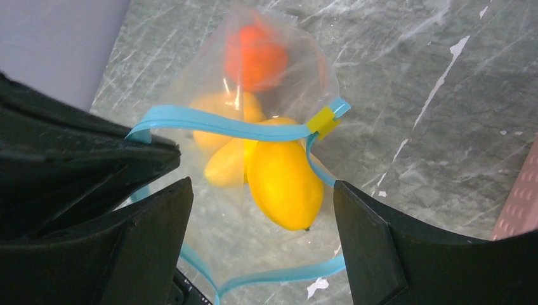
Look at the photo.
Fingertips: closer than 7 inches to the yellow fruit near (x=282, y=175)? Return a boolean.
true
